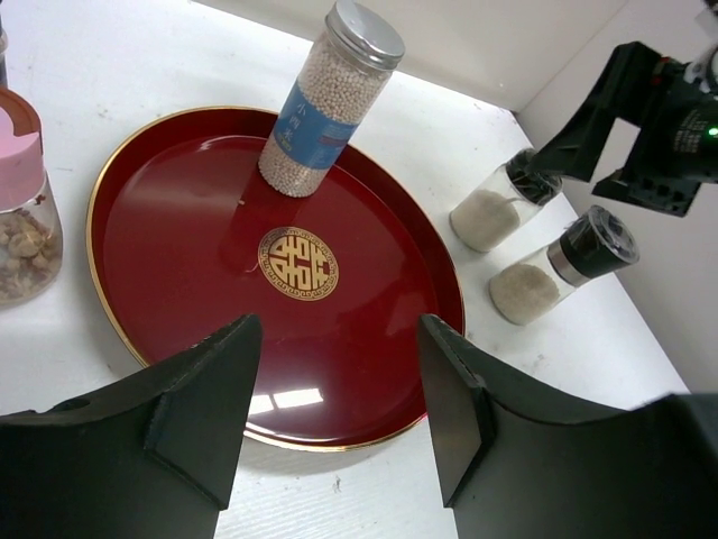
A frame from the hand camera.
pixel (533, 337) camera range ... 467 mm
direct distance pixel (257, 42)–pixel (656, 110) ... 409 mm
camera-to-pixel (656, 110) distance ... 317 mm
